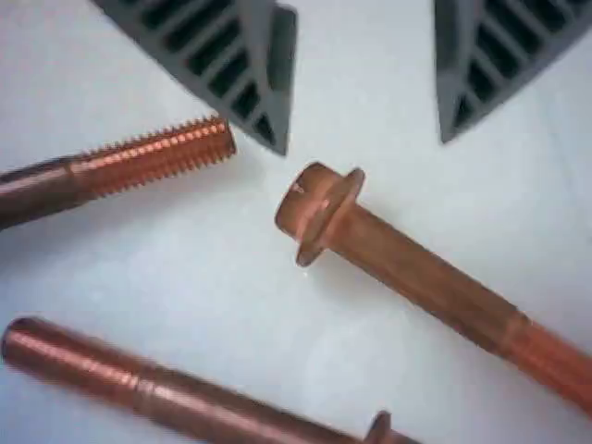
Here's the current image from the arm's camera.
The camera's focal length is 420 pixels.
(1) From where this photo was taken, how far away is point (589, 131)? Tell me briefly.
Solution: Approximately 16.8 centimeters.
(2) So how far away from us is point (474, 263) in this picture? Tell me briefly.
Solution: The depth is 18.8 centimeters.
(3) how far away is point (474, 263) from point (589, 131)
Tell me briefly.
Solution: Roughly 6.9 centimeters in a straight line.
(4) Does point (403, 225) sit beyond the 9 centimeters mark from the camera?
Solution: Yes.
